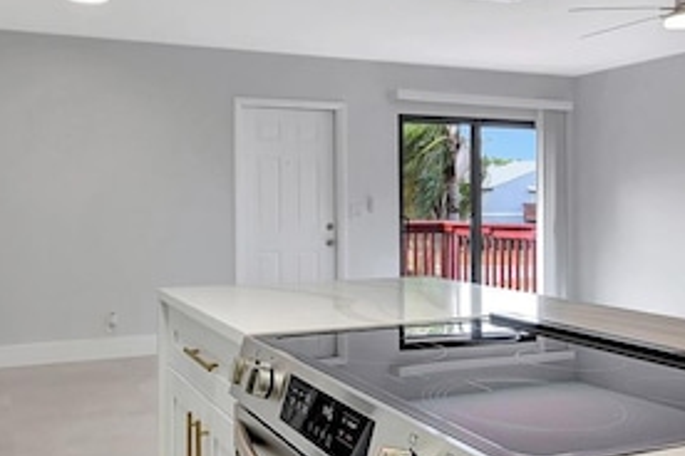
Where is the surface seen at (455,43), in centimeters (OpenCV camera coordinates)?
(84, -144, 540)

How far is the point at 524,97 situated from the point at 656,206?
1.50m

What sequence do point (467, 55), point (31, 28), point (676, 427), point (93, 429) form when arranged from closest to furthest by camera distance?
1. point (676, 427)
2. point (93, 429)
3. point (31, 28)
4. point (467, 55)

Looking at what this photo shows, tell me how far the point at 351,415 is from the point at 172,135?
449 cm

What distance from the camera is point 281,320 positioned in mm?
1581

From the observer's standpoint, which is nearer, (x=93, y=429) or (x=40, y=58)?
(x=93, y=429)

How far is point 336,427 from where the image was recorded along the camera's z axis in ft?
3.43

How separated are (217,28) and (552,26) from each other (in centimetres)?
231

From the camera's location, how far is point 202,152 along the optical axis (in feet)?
17.4

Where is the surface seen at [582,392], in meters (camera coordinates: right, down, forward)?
(0.36, 0.25, 1.13)

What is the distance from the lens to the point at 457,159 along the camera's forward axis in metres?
6.89

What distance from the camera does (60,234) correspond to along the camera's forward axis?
15.9 feet

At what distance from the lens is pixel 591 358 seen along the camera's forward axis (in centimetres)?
135

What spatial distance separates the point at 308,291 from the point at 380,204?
4.10 m

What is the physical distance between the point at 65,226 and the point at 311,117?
2.20 meters

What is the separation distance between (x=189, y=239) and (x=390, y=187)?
1.85 m

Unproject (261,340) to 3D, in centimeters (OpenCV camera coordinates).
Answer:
(-17, 22, 139)

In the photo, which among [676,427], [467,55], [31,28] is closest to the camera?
[676,427]

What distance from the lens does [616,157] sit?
663 centimetres

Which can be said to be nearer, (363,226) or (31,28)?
(31,28)

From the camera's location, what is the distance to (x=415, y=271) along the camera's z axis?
701cm

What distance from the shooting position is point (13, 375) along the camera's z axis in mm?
4465

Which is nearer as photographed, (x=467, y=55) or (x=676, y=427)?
(x=676, y=427)
